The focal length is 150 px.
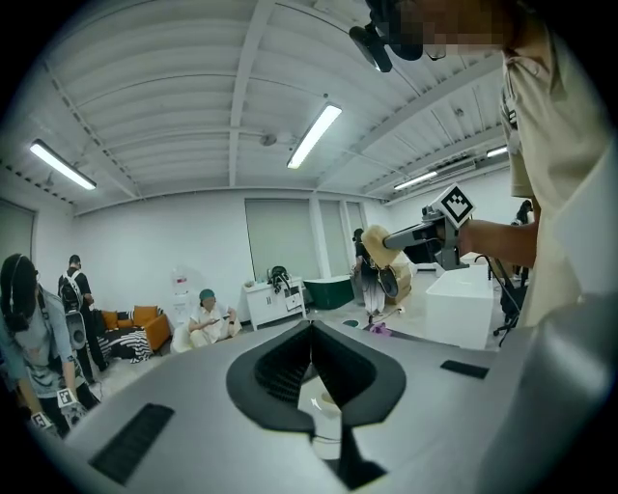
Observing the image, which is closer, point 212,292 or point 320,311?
point 212,292

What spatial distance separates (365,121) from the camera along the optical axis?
5.201ft

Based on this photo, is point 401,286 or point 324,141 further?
point 401,286

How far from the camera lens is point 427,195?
143.34 inches

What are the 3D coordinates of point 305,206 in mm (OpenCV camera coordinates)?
(-63, -1027, 3580)

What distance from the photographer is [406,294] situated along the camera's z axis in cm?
257.7

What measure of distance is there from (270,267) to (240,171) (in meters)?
2.01

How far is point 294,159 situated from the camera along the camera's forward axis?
189.5cm

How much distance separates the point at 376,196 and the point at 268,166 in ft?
11.42

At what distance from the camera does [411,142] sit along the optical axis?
6.516 feet

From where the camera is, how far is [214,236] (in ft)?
8.19

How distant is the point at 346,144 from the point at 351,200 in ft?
6.99

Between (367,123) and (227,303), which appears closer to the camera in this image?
(367,123)

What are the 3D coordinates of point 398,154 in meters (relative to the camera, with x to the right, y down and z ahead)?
(1.851, -1.914, 2.417)

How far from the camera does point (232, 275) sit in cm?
256.9

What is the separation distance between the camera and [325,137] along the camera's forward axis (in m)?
1.92

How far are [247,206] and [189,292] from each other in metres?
2.00

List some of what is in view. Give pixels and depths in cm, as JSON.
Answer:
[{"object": "sponge", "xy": [379, 246], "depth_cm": 29.8}]
